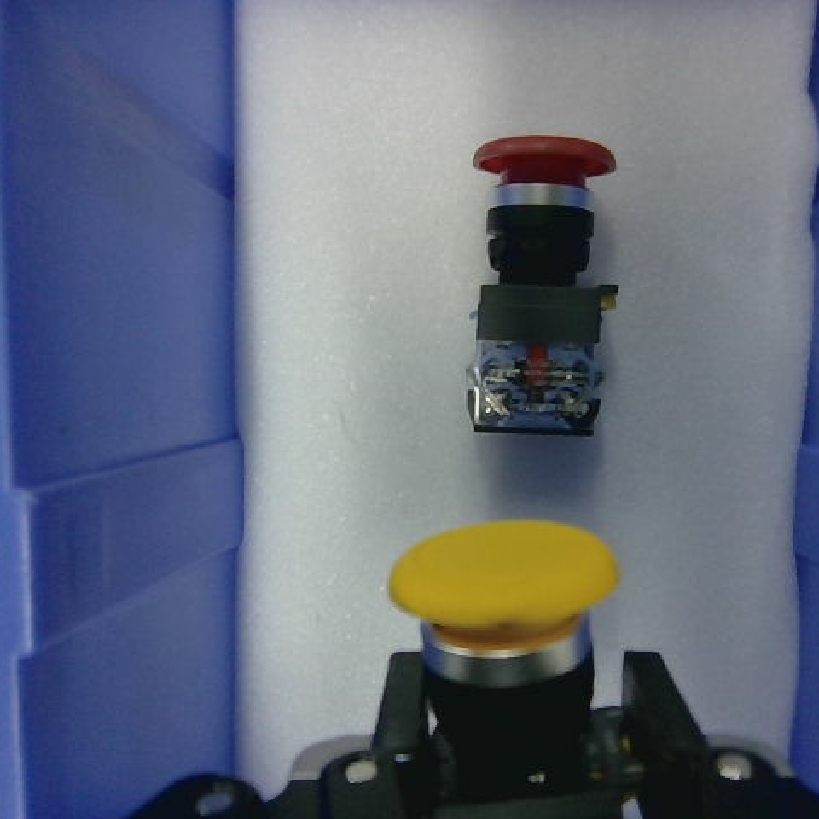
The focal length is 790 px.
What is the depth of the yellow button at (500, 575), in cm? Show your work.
Real size ≈ 4.2 cm
Opposite edges: (391, 575), (618, 575)
Size in the image = 618 − 391 = 227 px
Depth = focal length × real size / size in the image = 790 × 4.2 / 227 = 14.6 cm
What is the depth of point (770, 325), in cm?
22.8
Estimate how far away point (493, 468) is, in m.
0.23
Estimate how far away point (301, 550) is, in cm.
23.7
